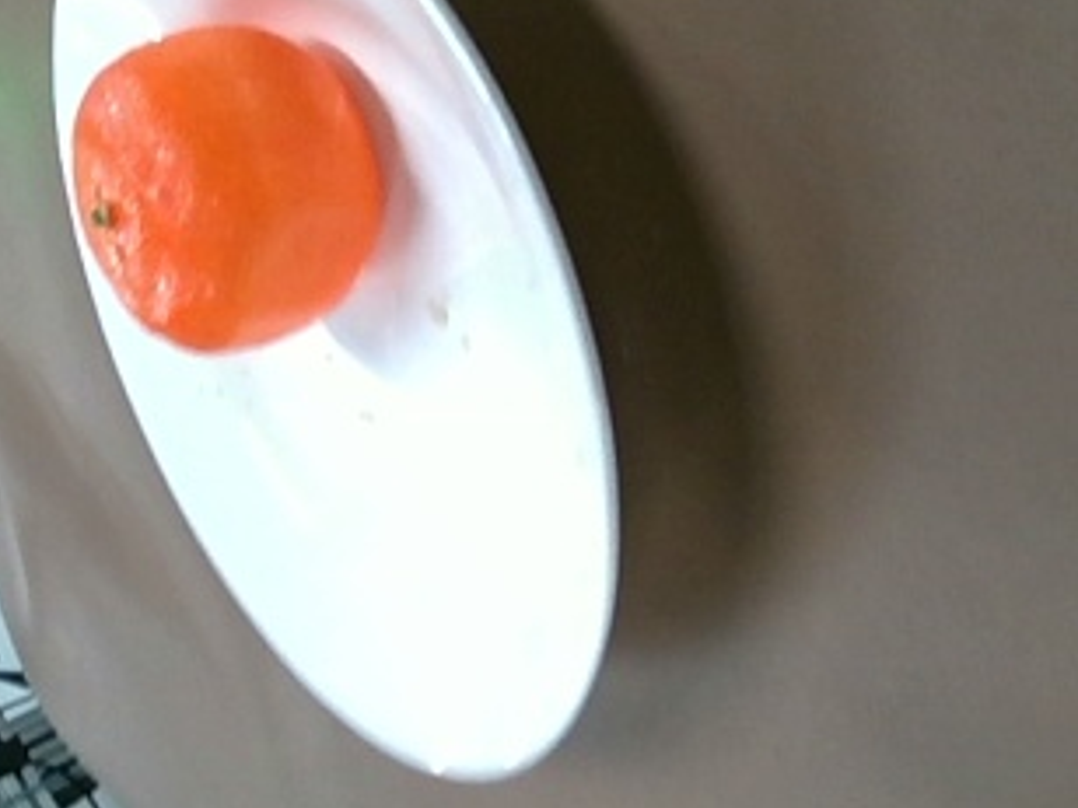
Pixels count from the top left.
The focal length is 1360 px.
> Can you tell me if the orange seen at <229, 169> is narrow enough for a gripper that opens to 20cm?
yes
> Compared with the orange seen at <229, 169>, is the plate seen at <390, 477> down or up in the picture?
down
